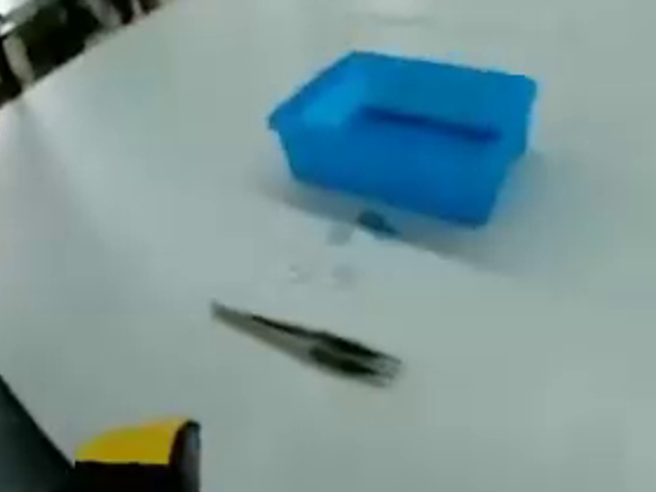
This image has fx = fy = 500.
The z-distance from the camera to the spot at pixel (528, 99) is 30.7cm.
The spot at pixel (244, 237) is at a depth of 34.3cm.
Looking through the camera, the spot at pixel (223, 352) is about 28.0cm away.
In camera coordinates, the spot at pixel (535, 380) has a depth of 22.8cm.
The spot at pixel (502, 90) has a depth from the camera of 34.4cm.
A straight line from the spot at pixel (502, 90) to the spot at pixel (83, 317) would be 34.9cm long.
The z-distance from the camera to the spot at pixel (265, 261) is 32.5cm.
